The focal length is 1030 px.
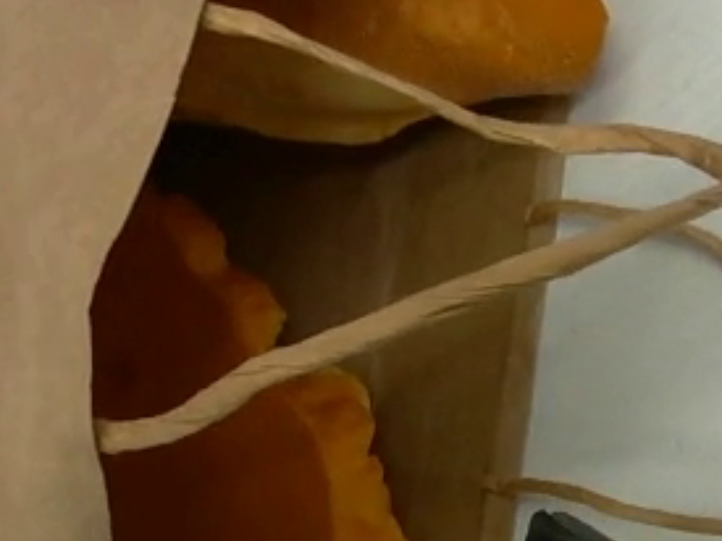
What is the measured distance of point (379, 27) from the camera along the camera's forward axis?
0.838 feet

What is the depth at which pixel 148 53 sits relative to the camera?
169 mm

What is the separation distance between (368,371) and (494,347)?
38mm

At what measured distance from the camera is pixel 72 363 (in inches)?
6.32

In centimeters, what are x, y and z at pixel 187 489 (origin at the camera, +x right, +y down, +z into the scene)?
(-4.6, 5.7, 26.3)

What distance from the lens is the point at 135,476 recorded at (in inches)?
10.80

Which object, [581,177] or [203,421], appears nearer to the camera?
[203,421]

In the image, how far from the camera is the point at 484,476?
0.260m

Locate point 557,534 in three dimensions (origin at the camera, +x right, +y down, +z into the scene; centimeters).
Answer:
(2.6, 3.5, 13.3)

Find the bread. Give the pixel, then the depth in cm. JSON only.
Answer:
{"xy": [261, 518], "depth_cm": 24.8}

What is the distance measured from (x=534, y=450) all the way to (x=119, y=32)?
0.147m

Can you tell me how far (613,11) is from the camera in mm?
281

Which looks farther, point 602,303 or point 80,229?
point 602,303

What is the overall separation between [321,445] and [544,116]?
0.108 m

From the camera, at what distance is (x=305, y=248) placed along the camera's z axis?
311 mm

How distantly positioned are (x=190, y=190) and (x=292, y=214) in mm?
45

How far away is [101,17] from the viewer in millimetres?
181

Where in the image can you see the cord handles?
(597, 240)
